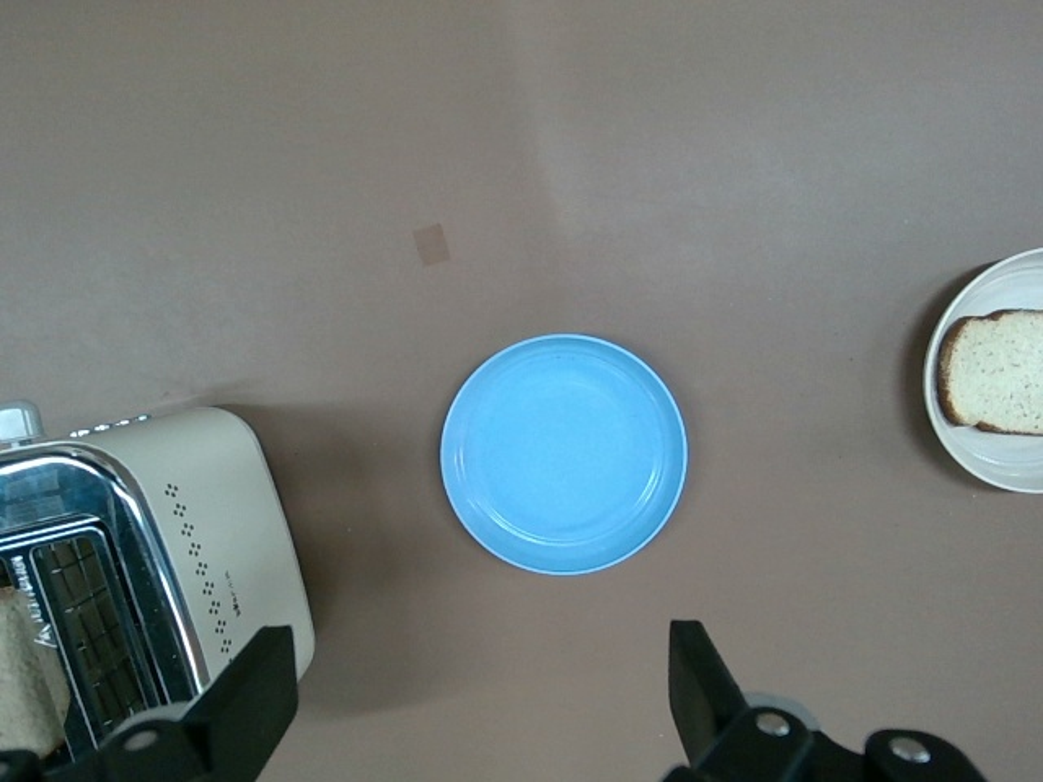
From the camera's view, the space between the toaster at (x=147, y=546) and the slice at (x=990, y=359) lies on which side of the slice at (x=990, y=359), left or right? left
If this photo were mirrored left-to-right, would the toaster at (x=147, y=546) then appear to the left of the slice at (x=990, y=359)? no
